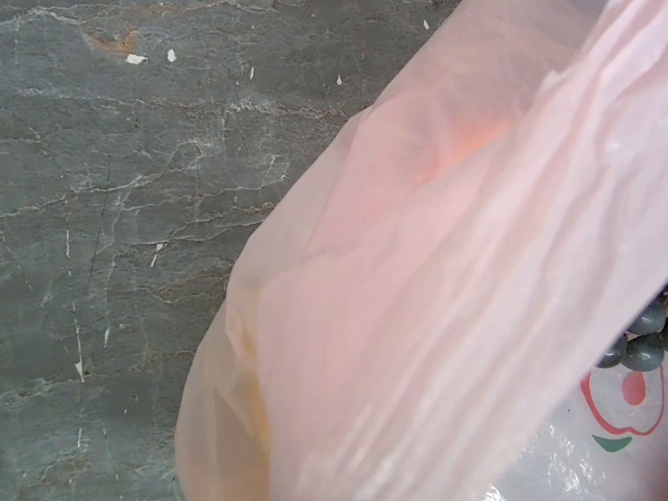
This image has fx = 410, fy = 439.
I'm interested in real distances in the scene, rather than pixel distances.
the spot at x=129, y=72 / the spot at x=577, y=497 distance - 25 centimetres
depth of the spot at x=550, y=472 - 19 centimetres
the spot at x=129, y=72 observed depth - 16 centimetres
the spot at x=19, y=321 depth - 14 centimetres
